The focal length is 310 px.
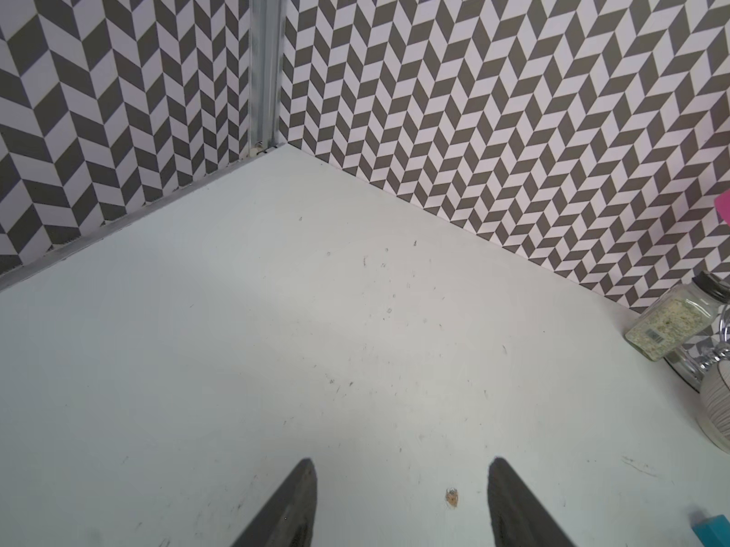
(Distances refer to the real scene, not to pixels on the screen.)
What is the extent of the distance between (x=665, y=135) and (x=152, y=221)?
600 mm

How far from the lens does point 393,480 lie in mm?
195

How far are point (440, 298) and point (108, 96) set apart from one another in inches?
14.46

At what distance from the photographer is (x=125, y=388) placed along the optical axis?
0.658 feet

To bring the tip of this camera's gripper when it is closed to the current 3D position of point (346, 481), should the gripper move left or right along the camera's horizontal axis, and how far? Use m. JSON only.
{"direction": "left", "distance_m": 0.021}

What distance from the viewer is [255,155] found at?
1.718 ft

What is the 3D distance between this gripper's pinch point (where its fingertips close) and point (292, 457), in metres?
0.128

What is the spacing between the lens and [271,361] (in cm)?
23.8

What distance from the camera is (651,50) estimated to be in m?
0.342

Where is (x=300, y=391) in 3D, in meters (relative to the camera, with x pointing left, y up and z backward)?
(0.045, -0.083, -0.225)

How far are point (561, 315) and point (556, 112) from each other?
10.01 inches

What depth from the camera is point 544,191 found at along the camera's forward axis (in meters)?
0.449

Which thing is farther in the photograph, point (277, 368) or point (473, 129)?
point (473, 129)

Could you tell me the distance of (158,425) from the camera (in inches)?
7.45

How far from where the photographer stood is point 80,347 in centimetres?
21.4

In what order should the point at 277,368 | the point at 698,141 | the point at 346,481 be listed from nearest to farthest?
the point at 346,481 → the point at 277,368 → the point at 698,141

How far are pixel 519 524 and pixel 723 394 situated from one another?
413 millimetres

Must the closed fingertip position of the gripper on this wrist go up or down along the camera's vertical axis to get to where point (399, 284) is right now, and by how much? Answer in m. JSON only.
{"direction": "up", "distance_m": 0.045}

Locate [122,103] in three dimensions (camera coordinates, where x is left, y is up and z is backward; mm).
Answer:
(227, 149, -334)

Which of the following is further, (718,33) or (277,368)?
(718,33)

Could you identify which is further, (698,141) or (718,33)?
(698,141)

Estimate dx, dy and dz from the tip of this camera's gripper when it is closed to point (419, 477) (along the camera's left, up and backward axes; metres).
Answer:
(-0.029, -0.075, -0.111)

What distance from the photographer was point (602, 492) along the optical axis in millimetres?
221

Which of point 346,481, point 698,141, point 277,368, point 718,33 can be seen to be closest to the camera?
point 346,481

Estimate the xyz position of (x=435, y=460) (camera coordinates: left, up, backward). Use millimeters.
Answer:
(-52, -129, -211)

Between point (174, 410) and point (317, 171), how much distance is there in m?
0.366

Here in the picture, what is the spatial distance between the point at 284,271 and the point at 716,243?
615 millimetres
